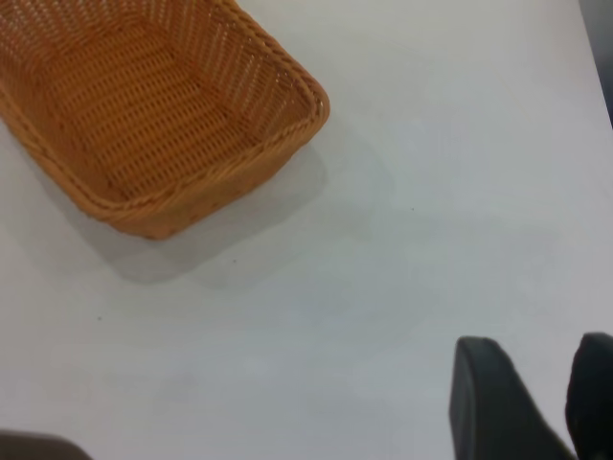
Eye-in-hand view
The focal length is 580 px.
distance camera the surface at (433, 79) About 58.3 cm.
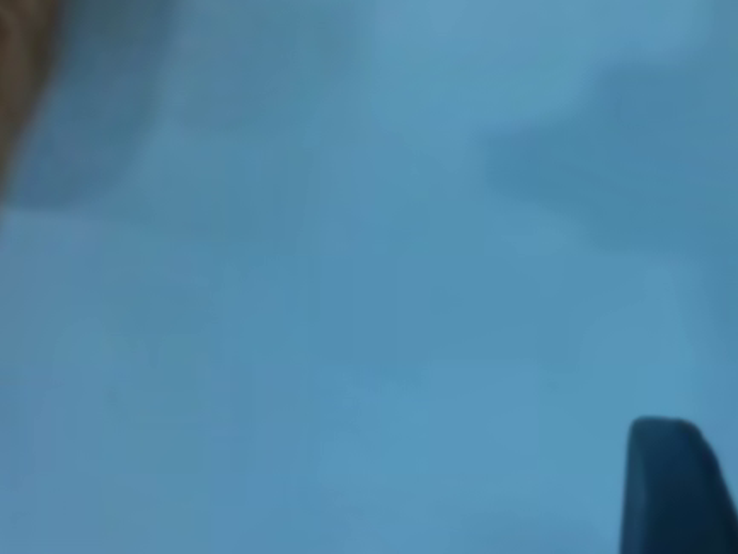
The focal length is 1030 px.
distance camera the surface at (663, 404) About 34.3 cm.
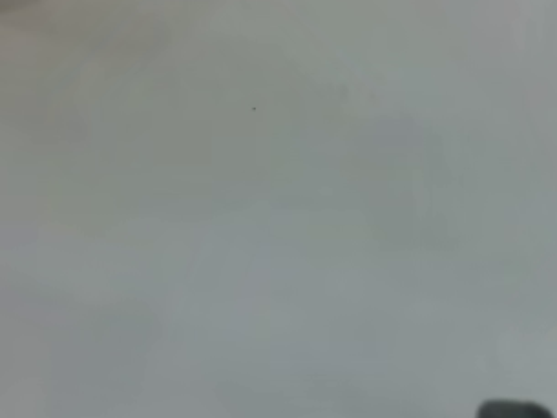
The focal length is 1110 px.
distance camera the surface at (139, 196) About 43.5 cm.
